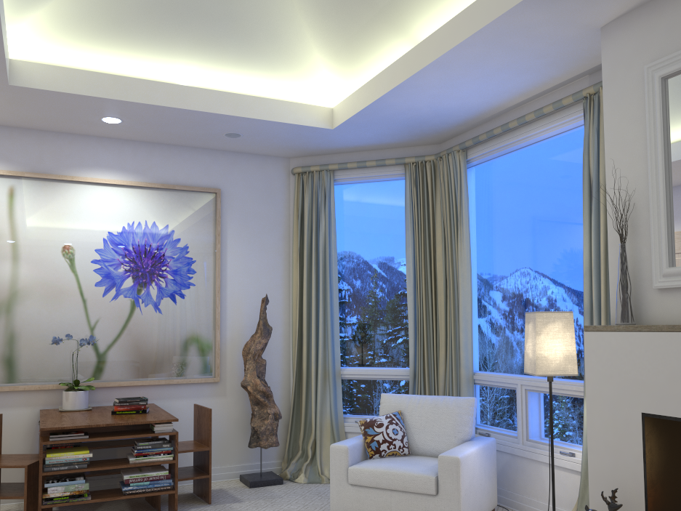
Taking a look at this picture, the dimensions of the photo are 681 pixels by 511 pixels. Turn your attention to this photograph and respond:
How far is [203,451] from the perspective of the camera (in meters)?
4.21

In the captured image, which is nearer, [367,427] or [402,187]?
[367,427]

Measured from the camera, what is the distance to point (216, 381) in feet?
15.6

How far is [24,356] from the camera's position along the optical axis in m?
4.27

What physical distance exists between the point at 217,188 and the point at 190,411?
168cm

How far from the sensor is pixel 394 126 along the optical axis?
443cm

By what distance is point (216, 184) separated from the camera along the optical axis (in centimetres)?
496

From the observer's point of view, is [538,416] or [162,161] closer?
[538,416]

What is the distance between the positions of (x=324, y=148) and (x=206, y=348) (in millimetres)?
1757

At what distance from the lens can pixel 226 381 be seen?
15.8ft

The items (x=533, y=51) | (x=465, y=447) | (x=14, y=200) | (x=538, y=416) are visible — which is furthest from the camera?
(x=14, y=200)

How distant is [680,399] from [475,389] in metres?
2.02

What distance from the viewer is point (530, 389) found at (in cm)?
387

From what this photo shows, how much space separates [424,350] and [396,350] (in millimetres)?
250

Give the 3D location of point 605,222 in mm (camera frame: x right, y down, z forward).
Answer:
(1351, -170, 3290)

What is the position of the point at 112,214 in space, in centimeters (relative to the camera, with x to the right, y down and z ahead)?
(-162, -29, 460)

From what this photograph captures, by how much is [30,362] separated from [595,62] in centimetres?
391

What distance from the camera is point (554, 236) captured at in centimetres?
384

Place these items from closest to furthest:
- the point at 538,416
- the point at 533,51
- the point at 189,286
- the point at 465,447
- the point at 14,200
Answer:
1. the point at 533,51
2. the point at 465,447
3. the point at 538,416
4. the point at 14,200
5. the point at 189,286

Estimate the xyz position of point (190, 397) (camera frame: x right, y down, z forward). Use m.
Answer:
(-1.10, 1.05, 4.70)

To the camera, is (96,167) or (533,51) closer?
(533,51)

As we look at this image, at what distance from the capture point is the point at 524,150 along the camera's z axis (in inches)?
163

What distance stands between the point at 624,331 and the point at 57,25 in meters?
3.38
